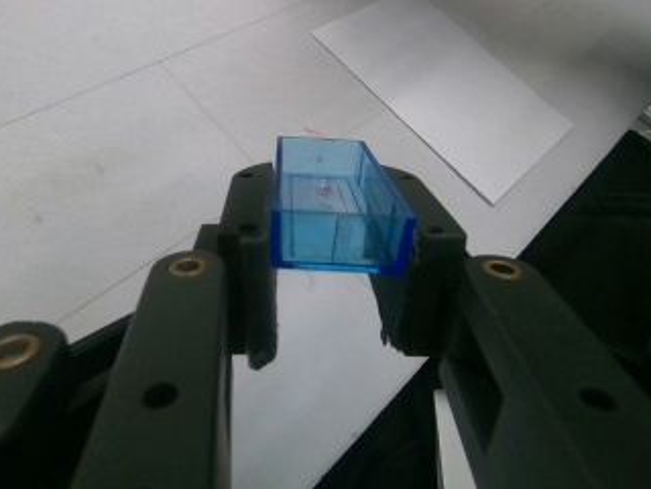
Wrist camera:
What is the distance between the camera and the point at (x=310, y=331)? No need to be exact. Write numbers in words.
One hundred eighty-five millimetres
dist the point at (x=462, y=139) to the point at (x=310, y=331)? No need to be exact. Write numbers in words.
One hundred fifty-two millimetres
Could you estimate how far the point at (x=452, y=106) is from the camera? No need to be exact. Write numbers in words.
Two hundred seventy-four millimetres
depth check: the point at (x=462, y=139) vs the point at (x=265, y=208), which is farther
The point at (x=462, y=139)
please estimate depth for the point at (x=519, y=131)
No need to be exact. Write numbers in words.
Two hundred eighty-one millimetres
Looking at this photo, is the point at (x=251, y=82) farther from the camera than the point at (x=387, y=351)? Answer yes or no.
Yes
